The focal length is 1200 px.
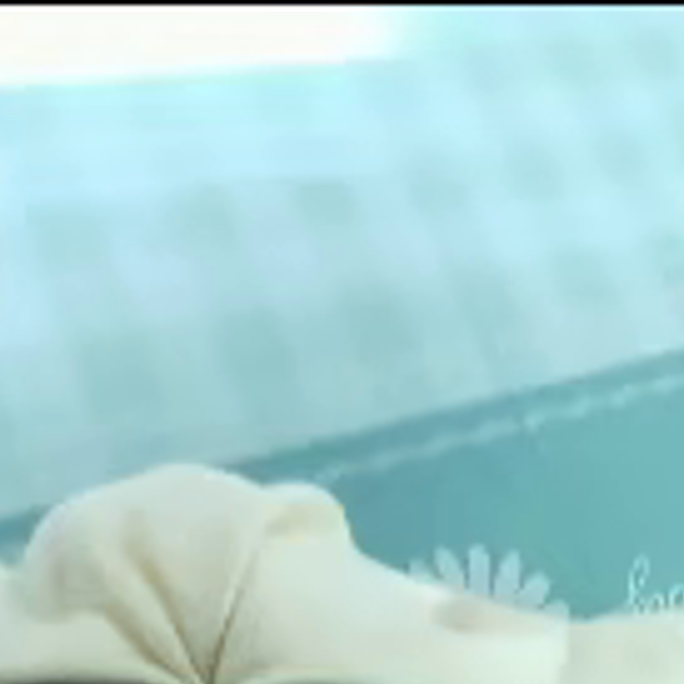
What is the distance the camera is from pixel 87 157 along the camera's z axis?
0.642 meters

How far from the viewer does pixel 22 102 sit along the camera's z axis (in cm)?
64.2

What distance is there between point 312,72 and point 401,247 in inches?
4.84

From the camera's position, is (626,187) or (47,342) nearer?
(47,342)

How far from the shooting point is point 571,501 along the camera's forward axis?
0.675 m

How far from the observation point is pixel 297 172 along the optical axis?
2.292 feet

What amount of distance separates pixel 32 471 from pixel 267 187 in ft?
0.750

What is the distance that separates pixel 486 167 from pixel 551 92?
0.092m

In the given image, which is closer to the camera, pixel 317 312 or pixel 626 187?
pixel 317 312

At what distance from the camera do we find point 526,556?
0.644 m

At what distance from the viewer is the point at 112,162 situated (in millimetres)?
647

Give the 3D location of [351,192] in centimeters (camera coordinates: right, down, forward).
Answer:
(0.5, -8.7, 70.9)

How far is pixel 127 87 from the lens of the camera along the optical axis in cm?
67.3

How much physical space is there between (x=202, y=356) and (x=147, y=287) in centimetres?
4.7

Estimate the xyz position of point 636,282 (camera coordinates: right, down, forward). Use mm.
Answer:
(183, -37, 775)

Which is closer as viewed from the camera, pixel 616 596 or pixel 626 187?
pixel 616 596

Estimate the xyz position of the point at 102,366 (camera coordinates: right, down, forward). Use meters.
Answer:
(-0.118, 0.012, 0.584)

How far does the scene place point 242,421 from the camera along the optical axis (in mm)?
605

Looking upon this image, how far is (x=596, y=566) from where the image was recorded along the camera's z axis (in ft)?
2.171

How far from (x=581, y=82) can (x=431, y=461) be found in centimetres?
32.1

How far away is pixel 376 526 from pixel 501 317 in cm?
16.3
